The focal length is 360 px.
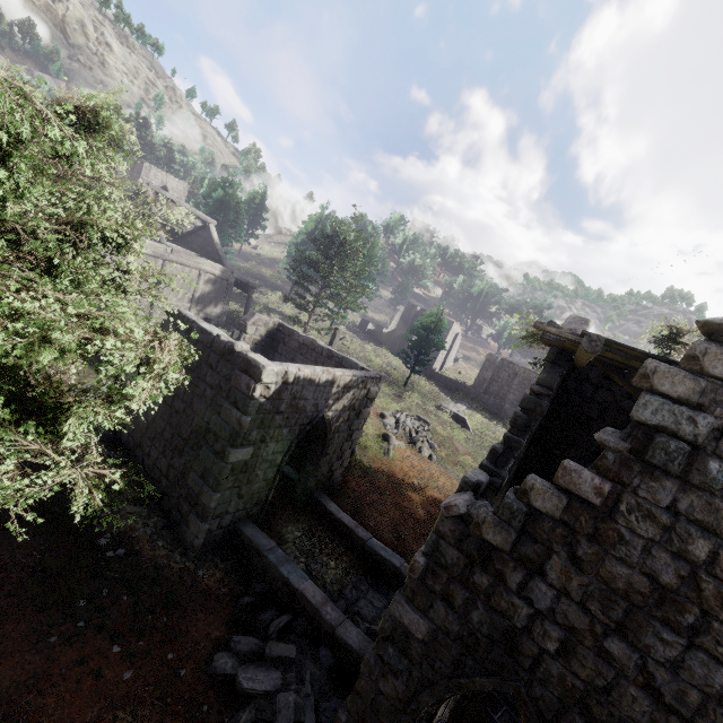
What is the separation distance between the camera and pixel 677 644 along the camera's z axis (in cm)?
425

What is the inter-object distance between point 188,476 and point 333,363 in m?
6.48

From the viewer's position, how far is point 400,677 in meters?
5.94

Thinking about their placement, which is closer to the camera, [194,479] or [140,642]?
[140,642]

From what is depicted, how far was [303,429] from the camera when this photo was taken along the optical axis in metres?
10.3

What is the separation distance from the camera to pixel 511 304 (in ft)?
254

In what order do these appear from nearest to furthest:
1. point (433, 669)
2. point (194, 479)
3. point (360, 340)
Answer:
point (433, 669) → point (194, 479) → point (360, 340)

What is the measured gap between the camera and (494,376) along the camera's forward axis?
3906 centimetres

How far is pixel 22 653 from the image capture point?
19.3ft

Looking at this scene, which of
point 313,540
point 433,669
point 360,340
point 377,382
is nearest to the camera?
point 433,669

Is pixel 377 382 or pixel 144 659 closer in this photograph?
pixel 144 659

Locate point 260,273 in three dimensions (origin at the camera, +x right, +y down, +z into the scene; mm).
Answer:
(-14701, -12730, 52562)

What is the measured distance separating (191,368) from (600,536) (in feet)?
30.1

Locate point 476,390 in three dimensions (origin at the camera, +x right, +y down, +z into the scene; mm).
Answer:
(12549, 3153, 39562)

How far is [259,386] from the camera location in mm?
8289

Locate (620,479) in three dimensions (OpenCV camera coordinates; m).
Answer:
(3.34, 1.52, 4.65)

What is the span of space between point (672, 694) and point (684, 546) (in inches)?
67.7

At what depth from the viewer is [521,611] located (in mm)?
5113

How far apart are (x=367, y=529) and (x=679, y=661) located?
935 cm

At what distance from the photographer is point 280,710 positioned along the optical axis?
6.74 m

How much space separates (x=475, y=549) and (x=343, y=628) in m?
4.43

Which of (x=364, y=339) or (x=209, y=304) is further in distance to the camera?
(x=364, y=339)

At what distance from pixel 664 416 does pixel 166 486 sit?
1065 cm
